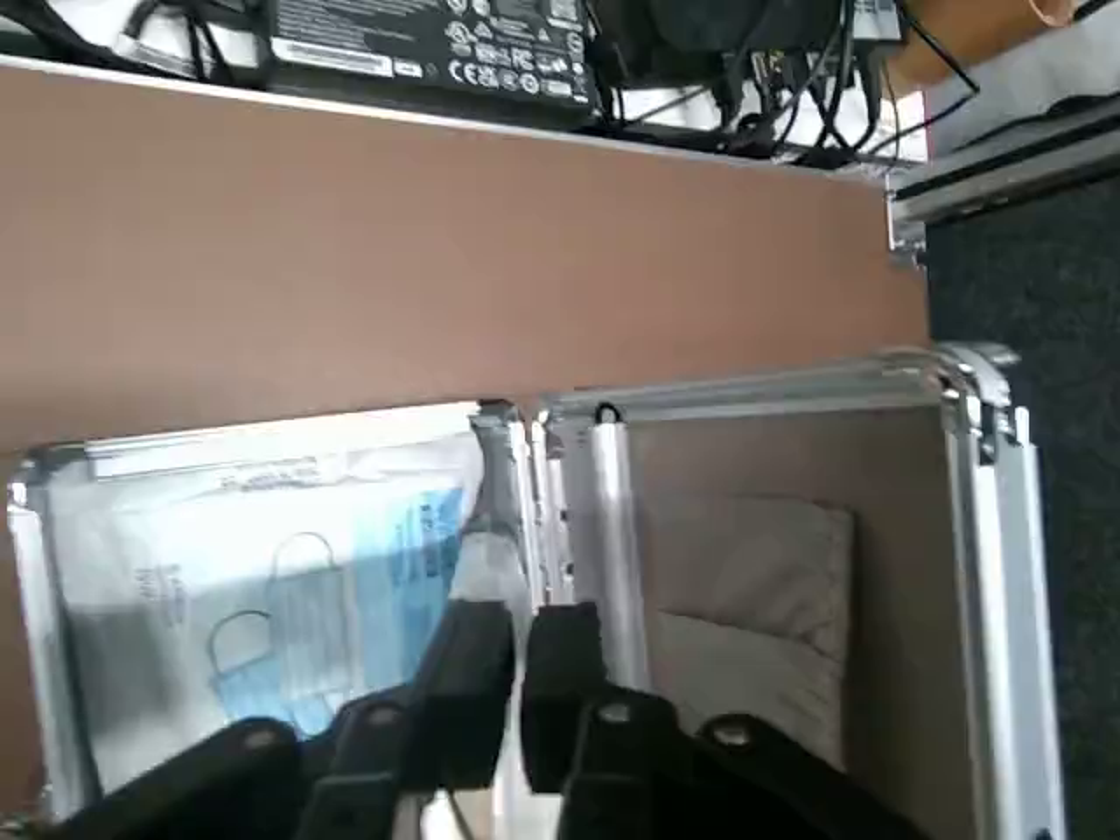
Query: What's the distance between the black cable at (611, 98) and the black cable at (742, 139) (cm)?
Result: about 11.1 centimetres
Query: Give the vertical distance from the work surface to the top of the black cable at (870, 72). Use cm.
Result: about 4.1 centimetres
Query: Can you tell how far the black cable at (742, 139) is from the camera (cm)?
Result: about 48.3 centimetres
